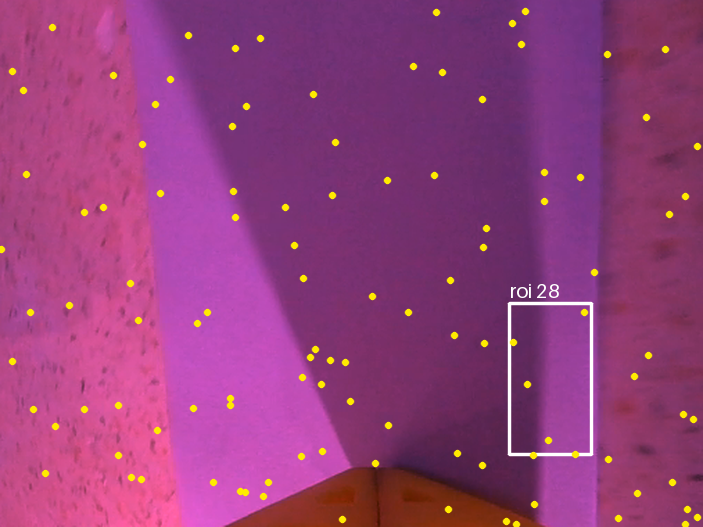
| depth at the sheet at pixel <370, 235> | 9.0 centimetres. |
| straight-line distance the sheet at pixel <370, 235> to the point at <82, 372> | 11.1 centimetres. |
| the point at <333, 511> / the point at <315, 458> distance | 3.1 centimetres. |
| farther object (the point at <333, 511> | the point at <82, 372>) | The point at <82, 372>. |
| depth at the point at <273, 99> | 10.0 centimetres. |
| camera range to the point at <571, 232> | 6.9 centimetres. |
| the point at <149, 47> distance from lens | 12.1 centimetres. |
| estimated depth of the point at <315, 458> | 10.3 centimetres. |
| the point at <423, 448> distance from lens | 8.7 centimetres. |
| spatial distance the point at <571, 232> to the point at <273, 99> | 5.8 centimetres. |
